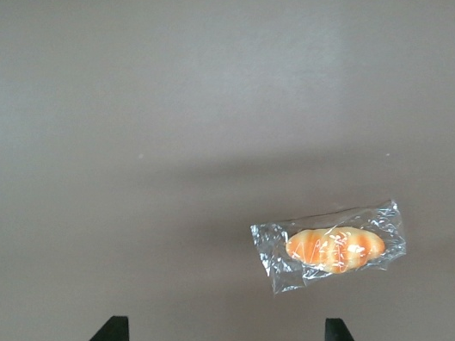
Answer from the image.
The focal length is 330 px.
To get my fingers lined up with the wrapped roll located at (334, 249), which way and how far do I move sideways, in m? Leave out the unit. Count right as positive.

+0.125

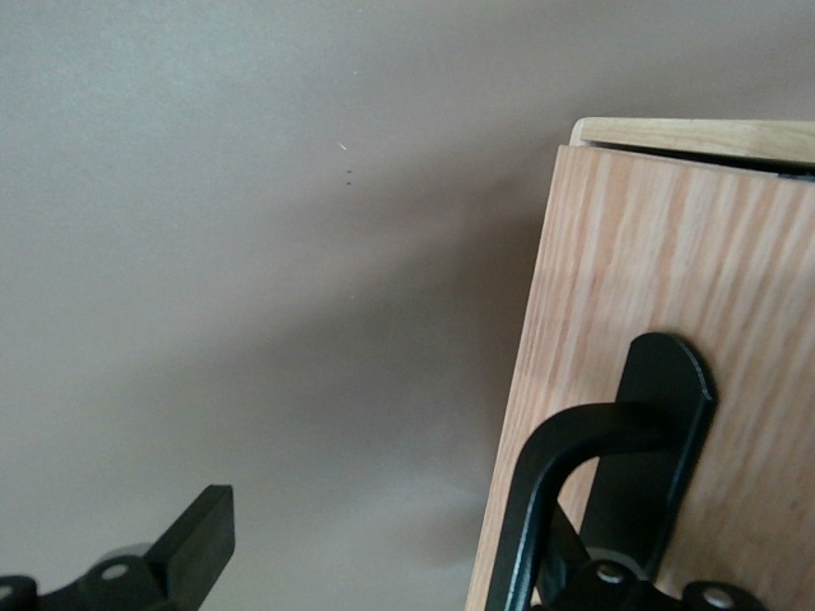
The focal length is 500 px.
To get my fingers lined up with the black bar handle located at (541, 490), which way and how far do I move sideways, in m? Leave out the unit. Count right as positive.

+0.046

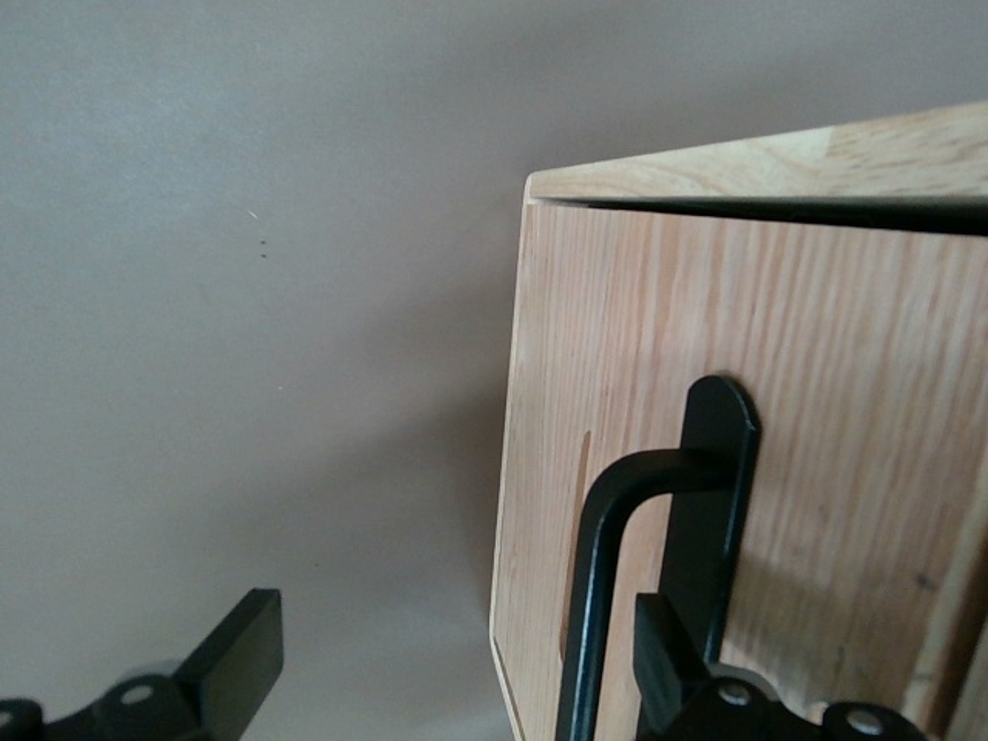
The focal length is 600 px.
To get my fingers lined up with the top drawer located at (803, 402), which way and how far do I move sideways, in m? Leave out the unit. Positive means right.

+0.075

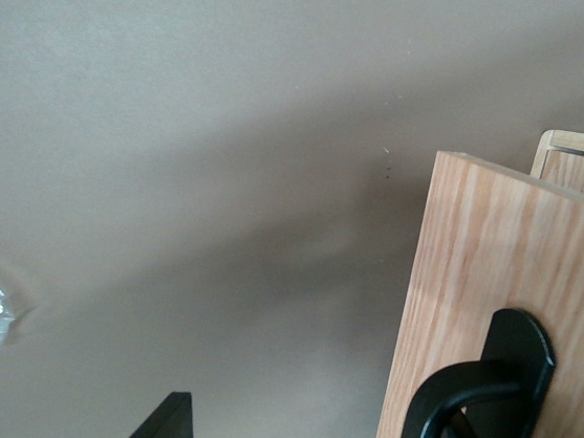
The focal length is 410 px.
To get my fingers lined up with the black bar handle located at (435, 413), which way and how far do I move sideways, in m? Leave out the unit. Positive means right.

+0.043

